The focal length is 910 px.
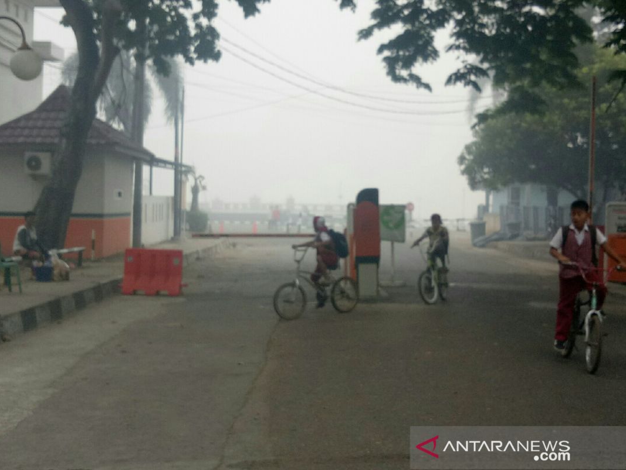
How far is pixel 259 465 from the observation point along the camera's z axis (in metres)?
5.53

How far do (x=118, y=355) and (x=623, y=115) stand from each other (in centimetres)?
3139

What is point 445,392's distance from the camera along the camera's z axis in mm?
7696

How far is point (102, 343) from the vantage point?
10.7m

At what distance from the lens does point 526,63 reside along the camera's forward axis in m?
20.8

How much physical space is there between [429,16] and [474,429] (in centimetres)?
1503

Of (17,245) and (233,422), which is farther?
(17,245)

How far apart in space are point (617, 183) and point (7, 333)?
3902cm

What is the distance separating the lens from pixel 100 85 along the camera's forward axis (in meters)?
20.2

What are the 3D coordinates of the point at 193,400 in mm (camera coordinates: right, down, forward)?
(-983, 1363, 7463)

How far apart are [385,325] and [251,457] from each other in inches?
271

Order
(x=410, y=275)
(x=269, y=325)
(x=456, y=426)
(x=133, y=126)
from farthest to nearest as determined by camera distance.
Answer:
1. (x=133, y=126)
2. (x=410, y=275)
3. (x=269, y=325)
4. (x=456, y=426)

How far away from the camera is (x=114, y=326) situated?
12.3 meters

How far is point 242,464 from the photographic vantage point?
5.55 metres

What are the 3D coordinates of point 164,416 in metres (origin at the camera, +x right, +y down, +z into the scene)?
(-1.13, 1.38, 6.88)

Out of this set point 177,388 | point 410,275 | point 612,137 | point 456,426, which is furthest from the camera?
point 612,137

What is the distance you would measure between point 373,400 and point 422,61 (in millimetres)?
14731

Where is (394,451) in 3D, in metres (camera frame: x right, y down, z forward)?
(0.52, 1.38, 5.80)

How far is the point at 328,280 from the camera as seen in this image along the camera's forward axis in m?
14.0

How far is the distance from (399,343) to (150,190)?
24009 mm

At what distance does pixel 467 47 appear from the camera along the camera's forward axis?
20.5 metres

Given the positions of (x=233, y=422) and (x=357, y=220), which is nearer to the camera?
(x=233, y=422)
